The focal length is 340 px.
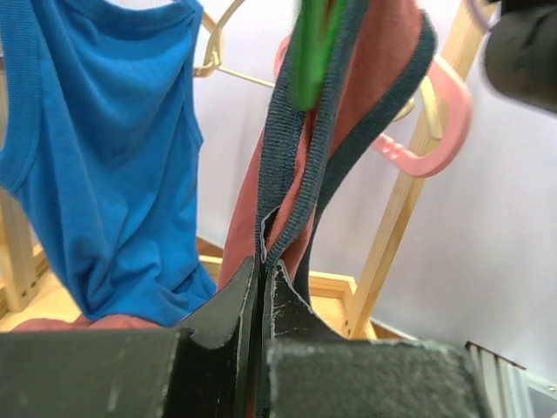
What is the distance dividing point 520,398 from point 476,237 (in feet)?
0.878

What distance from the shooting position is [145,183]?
0.448 meters

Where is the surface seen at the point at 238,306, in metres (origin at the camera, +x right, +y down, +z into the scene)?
(-0.013, 0.026, 0.092)

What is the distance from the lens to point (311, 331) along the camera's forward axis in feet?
0.246

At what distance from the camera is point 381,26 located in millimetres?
126

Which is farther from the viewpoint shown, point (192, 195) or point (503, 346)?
point (503, 346)

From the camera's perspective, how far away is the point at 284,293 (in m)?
0.102

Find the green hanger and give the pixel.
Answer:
(311,44)

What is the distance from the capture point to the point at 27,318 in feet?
1.595

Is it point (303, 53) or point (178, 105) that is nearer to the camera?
point (303, 53)

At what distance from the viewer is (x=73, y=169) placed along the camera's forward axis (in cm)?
33.0

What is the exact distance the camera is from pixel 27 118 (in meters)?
0.292

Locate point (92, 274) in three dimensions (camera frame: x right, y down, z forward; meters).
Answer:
(-0.217, 0.071, 0.381)

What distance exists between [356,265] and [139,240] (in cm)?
41.9

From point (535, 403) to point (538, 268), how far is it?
0.218m

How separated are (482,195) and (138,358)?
618 millimetres

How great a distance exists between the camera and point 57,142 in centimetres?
31.0

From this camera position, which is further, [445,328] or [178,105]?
[445,328]
